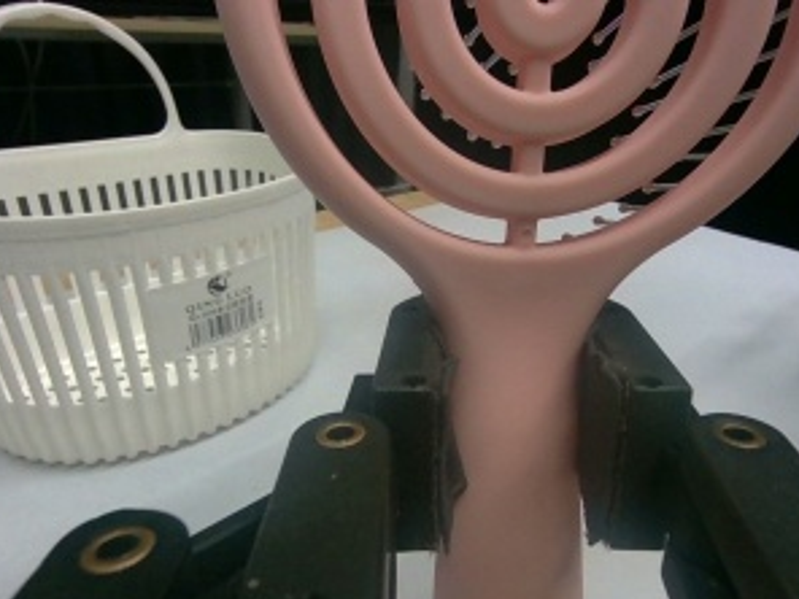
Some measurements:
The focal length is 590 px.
Operator: The length of the barcode sticker at (201,311) is what? Answer in cm.
Robot: Approx. 4 cm.
Operator: So how far away from us is the pink hairbrush in this picture? Answer in cm.
Robot: Approx. 8 cm.
Operator: Quick one: depth of the basket? Answer in cm.
Robot: Approx. 18 cm.
Operator: Distance between the barcode sticker at (201,311) and the pink hairbrush at (516,292) please
Answer in cm.
Robot: Approx. 16 cm.
